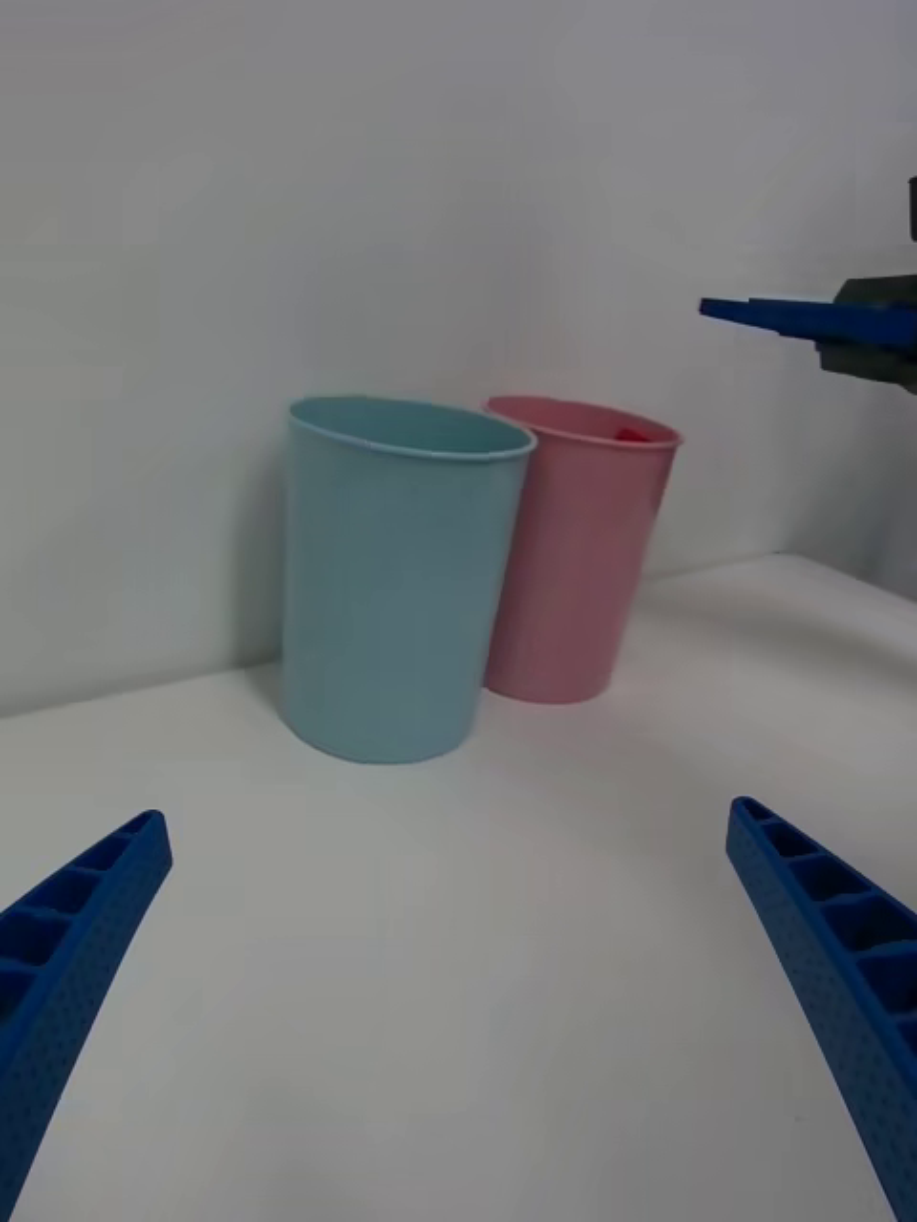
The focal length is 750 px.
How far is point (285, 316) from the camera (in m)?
0.52
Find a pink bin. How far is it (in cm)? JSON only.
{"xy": [591, 499], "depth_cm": 53.8}
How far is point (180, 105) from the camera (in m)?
0.44
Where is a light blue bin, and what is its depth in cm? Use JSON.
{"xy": [396, 548], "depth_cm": 44.1}
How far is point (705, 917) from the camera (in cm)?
41.4
